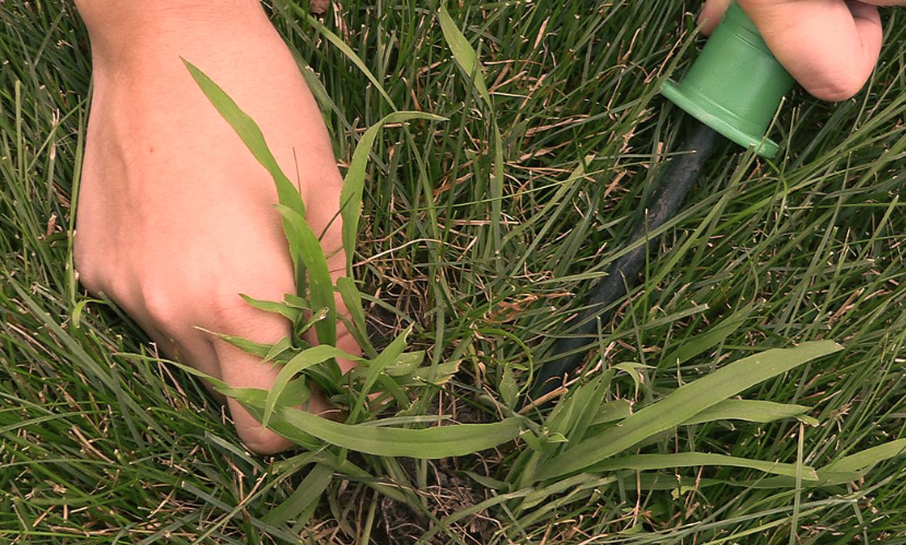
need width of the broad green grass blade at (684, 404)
~0.010 m
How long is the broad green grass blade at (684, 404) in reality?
~0.105 m
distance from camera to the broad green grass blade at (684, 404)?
~0.419 m
